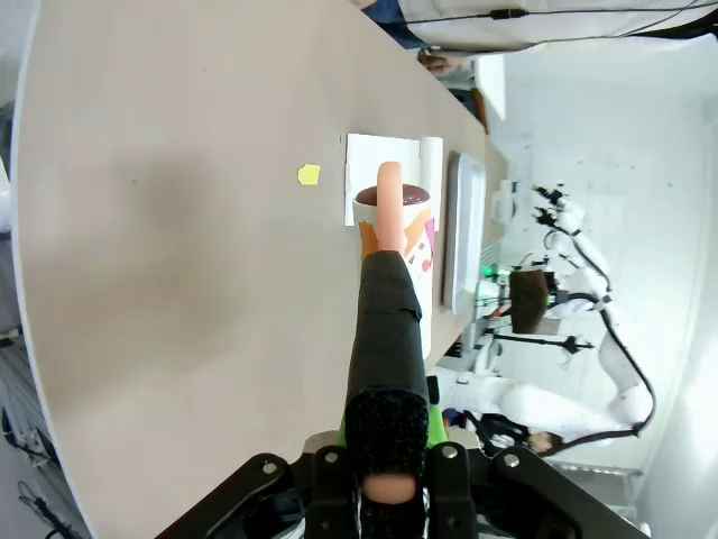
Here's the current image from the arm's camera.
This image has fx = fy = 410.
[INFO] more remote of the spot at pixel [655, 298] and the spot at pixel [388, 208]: the spot at pixel [655, 298]
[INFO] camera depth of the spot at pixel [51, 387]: 17.1cm
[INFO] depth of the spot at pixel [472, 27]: 58.2cm
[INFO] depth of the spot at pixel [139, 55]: 19.7cm
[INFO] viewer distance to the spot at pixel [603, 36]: 49.8cm
